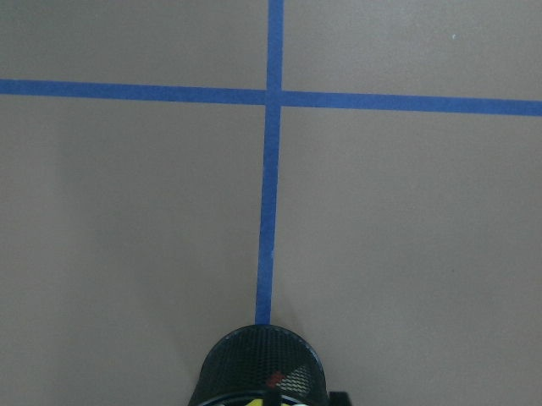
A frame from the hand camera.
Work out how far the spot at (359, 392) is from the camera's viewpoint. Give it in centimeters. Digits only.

26

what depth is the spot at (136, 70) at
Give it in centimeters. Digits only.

26

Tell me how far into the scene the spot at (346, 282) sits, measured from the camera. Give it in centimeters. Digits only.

26

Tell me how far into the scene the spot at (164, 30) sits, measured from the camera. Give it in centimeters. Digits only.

26

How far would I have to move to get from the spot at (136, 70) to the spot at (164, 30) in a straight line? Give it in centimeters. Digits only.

3

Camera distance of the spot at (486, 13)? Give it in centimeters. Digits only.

25

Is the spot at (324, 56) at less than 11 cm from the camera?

No.

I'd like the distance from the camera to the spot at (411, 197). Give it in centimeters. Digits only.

26

